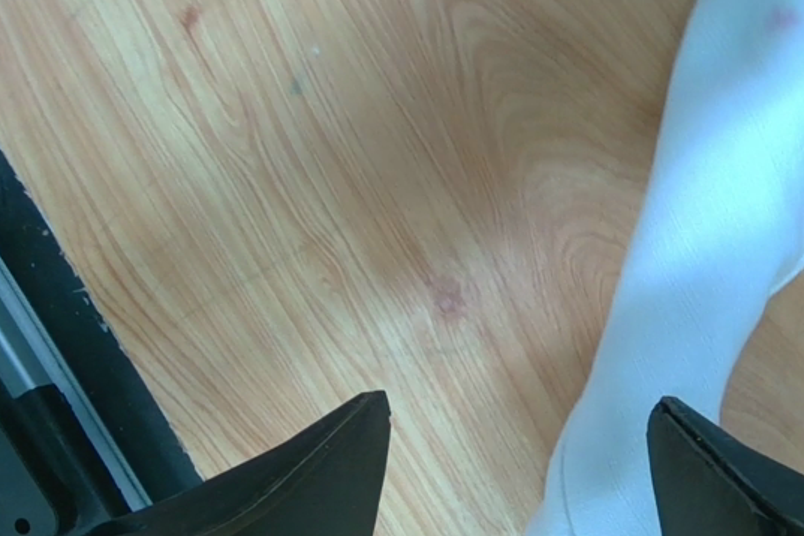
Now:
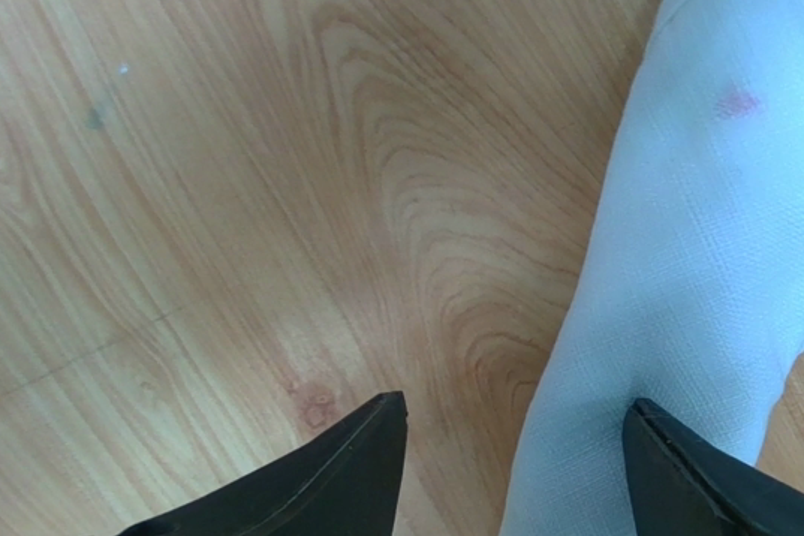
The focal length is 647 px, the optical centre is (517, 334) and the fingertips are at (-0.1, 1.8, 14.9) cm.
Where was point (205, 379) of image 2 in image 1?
[366, 274]
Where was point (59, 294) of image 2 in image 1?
[269, 214]
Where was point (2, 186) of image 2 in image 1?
[236, 139]
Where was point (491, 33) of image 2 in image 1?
out of view
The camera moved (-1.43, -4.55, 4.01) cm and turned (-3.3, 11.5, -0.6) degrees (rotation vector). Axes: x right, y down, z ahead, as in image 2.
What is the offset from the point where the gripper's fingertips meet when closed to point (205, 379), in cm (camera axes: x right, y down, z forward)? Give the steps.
In image 1: (366, 274)
Lens distortion: small
Corrected for the turn = (366, 274) rotated by (3.3, -11.5, 0.6) degrees = (219, 228)
Parallax in y = 228 - 379 = -151 px
Pixels from centre = 228 - 334 = -106 px
Depth = (focal length * move down - pixels from centre * move ahead) / parallax = (647 * (-4.55) - (-106) * 4.01) / (-151) = (-2943.85 - (-425.06)) / (-151) = -2518.79 / (-151) = 16.7 cm
Right of the camera = (x - centre x) * depth / focal length = (205 - 517) * 16.7 / 647 = -8.1 cm
Down from the camera = (y - centre y) * depth / focal length = (379 - 334) * 16.7 / 647 = 1.2 cm
From the fingertips = (right, down, depth) - fingertips = (-8.1, 1.2, 16.7) - (-0.1, 1.8, 14.9) = (-8.0, -0.6, 1.8) cm
Between the fingers? no
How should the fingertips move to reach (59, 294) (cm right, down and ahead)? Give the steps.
In image 1: (269, 214)
Lens distortion: small
Corrected for the turn = (269, 214) rotated by (3.3, -11.5, 0.6) degrees = (102, 156)
Parallax in y = 156 - 294 = -138 px
Pixels from centre = 156 - 334 = -178 px
Depth = (focal length * move down - pixels from centre * move ahead) / parallax = (647 * (-4.55) - (-178) * 4.01) / (-138) = (-2943.85 - (-713.78)) / (-138) = -2230.07 / (-138) = 16.2 cm
Right of the camera = (x - centre x) * depth / focal length = (59 - 517) * 16.2 / 647 = -11.5 cm
Down from the camera = (y - centre y) * depth / focal length = (294 - 334) * 16.2 / 647 = -1.0 cm
From the fingertips = (right, down, depth) - fingertips = (-11.5, -1.0, 16.2) - (-0.1, 1.8, 14.9) = (-11.4, -2.8, 1.3) cm
Between the fingers? no
